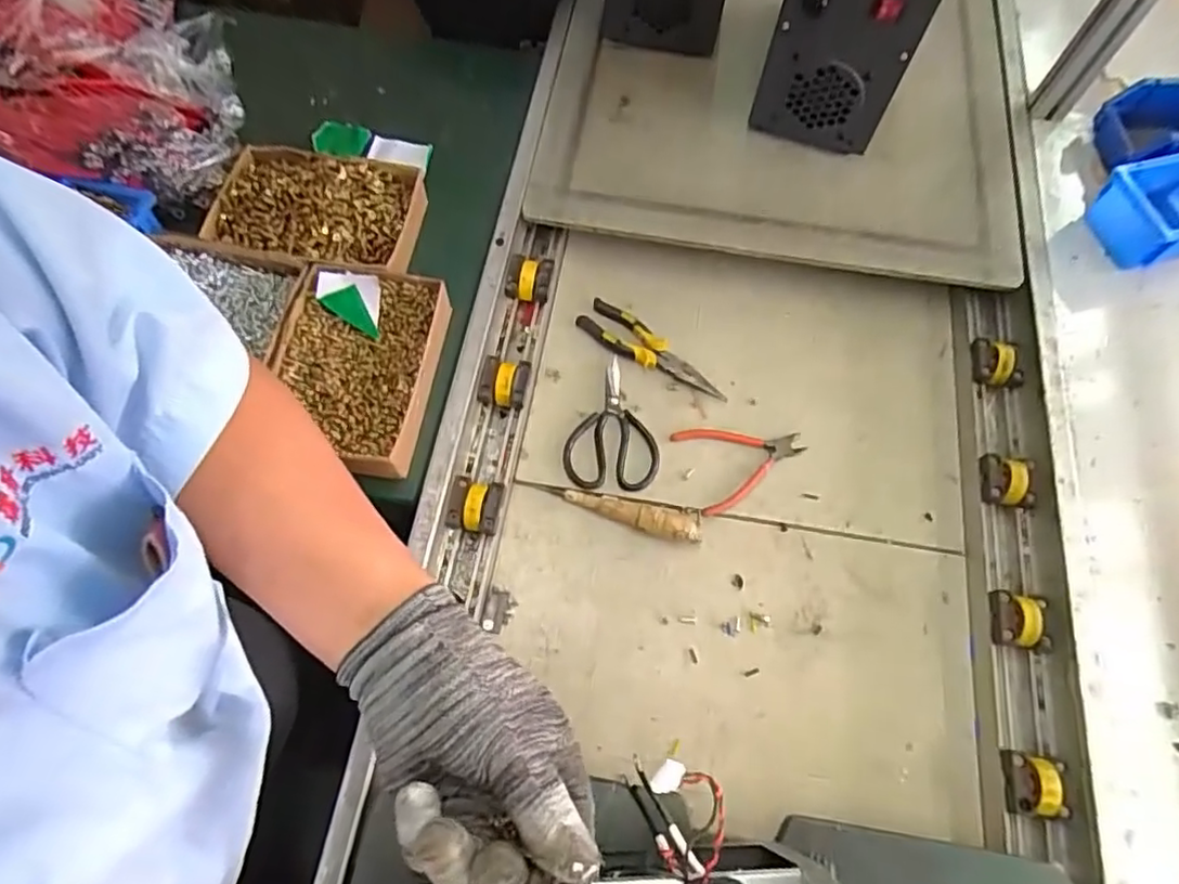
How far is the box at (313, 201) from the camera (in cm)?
74.5
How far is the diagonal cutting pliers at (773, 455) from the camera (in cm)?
77.2
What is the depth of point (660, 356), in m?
0.796
